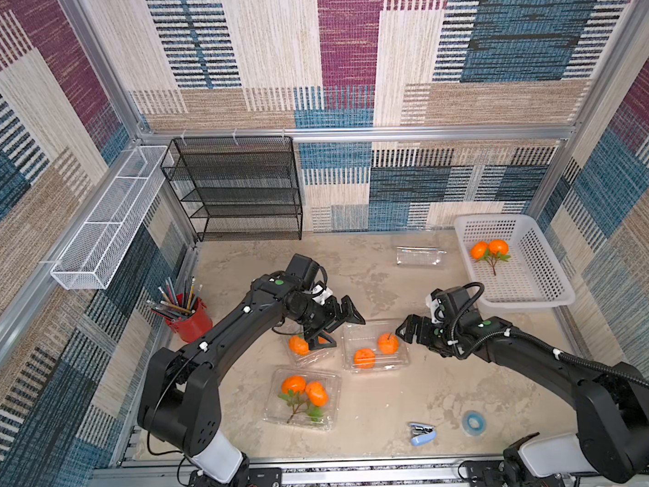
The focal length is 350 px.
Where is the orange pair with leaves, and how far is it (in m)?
(492, 250), 1.118 m
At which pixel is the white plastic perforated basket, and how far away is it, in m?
(512, 262), 1.139 m
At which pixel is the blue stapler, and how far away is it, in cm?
(425, 434), 80.3 cm
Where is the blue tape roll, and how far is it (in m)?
(474, 424), 0.830 m
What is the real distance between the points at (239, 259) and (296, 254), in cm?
53.2
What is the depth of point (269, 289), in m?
0.623
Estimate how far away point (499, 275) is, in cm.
110.0
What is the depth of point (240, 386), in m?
0.894
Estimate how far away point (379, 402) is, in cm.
85.8
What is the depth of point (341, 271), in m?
1.127
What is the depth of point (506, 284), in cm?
107.7
